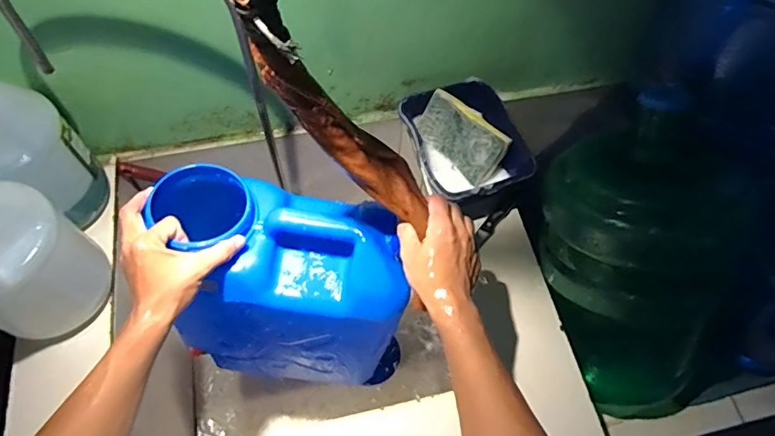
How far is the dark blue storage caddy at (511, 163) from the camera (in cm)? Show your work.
Edge pixels: (442, 87), (500, 209)
Physical size ≈ 21.9 cm
Size in the image = √((500 - 442)² + (209 - 87)²) = 135 px
Focal length ≈ 490 px
Distance from the camera = focal length × physical size / size in the image = 490 × 21.9 / 135 = 79.5 cm
